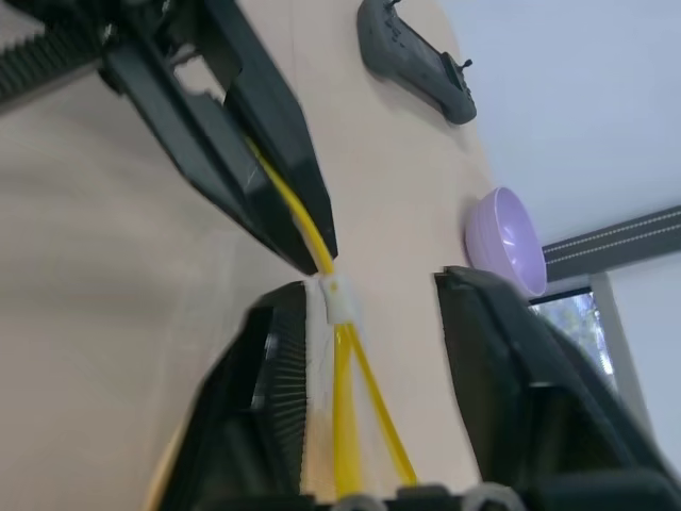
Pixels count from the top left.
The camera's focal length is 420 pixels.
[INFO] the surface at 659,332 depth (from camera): 620 mm.
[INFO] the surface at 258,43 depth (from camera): 103 mm.
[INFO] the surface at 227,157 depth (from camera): 94 mm.
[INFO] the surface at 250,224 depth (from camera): 98 mm.
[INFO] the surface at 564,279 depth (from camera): 682 mm.
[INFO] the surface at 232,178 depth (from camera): 94 mm.
